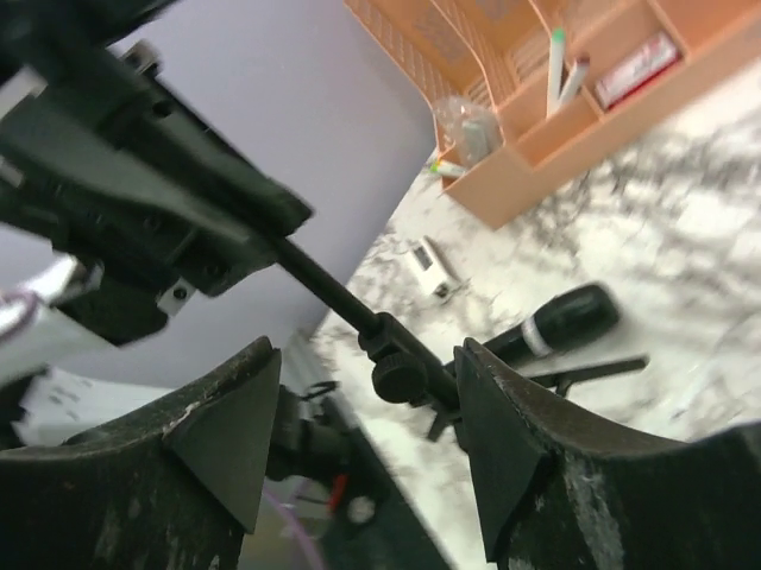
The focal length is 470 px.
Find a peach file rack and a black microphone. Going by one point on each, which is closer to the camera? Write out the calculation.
Peach file rack: pixel (482, 50), depth ≈ 60.2 cm
Black microphone: pixel (577, 317), depth ≈ 36.9 cm
Comparison: 36.9 < 60.2
Closer: black microphone
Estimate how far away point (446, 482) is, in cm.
44.1
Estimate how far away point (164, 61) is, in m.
0.601
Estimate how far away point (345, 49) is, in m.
0.687
